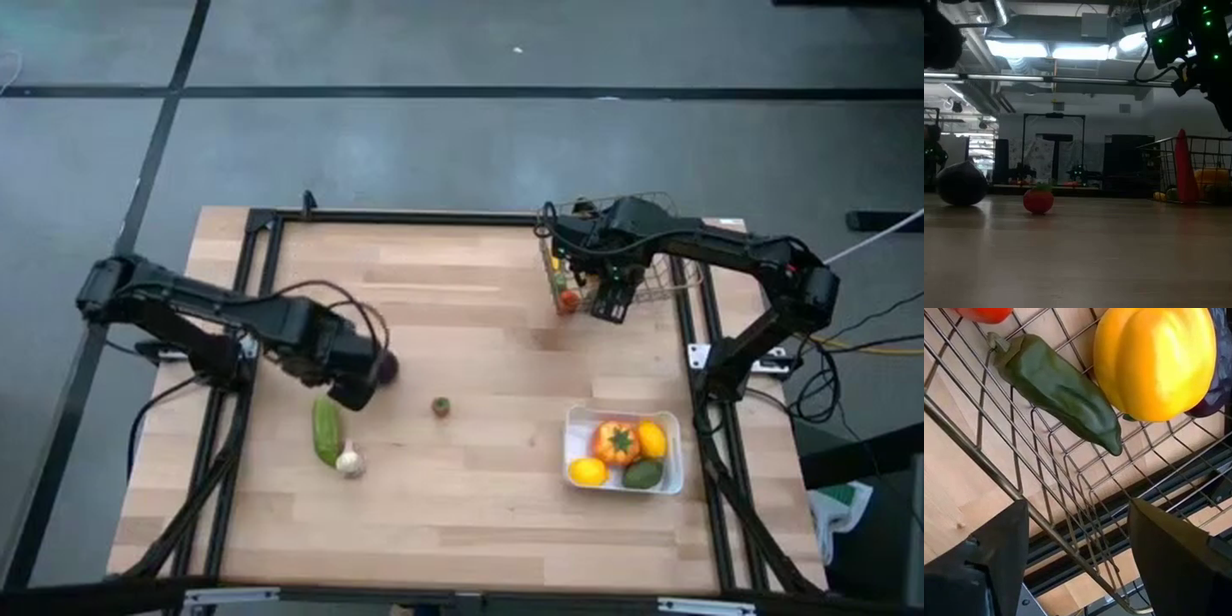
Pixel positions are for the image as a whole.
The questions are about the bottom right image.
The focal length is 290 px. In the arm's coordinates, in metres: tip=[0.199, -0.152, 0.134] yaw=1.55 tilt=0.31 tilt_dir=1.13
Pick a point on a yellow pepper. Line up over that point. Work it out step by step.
Yellow pepper: pixel (1154, 361)
Spot straight below the gripper: (1008, 409)
Offset right in the image ≈ 0.081 m
Offset up in the image ≈ 0.044 m
Image right, in the arm's axes = (cos(yaw), sin(yaw)) = (cos(1.55), sin(1.55)) = (0.021, 1.000)
Image up, in the arm's axes = (-sin(yaw), cos(yaw)) = (-1.000, 0.021)
Move = offset right · image right + offset up · image up = 0.081 · (0.021, 1.000) + 0.044 · (-1.000, 0.021) = (-0.042, 0.082) m
Goal = tip + move = (0.199, -0.152) + (-0.042, 0.082) = (0.157, -0.070) m
Length of the move = √((-0.042)² + 0.082²) = 0.092 m
Lined up already (within 0.02 m)? 0.092 ≥ 0.02, so no
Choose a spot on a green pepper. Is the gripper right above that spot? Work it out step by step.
Green pepper: pixel (1057, 388)
Spot straight below the gripper: (1008, 409)
Offset right in the image ≈ 0.026 m
Offset up in the image ≈ 0.026 m
Image right, in the arm's axes = (cos(yaw), sin(yaw)) = (cos(1.55), sin(1.55)) = (0.021, 1.000)
Image up, in the arm's axes = (-sin(yaw), cos(yaw)) = (-1.000, 0.021)
Move = offset right · image right + offset up · image up = 0.026 · (0.021, 1.000) + 0.026 · (-1.000, 0.021) = (-0.025, 0.027) m
Goal = tip + move = (0.199, -0.152) + (-0.025, 0.027) = (0.174, -0.125) m
Length of the move = √((-0.025)² + 0.027²) = 0.037 m
Lined up (within 0.02 m)? 0.037 ≥ 0.02, so no
